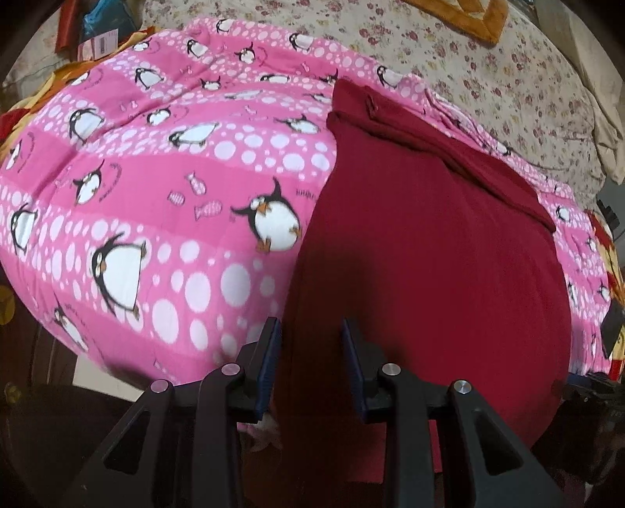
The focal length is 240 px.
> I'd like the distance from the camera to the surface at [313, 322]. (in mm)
Depth: 127 mm.
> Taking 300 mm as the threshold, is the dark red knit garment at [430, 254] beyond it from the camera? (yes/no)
no
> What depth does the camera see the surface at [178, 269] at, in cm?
The surface at [178, 269] sits about 13.1 cm away.
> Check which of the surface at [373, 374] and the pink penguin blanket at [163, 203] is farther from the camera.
Looks like the pink penguin blanket at [163, 203].
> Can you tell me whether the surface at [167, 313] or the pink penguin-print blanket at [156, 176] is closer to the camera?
The surface at [167, 313] is nearer.
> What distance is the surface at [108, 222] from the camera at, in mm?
130 mm from the camera.
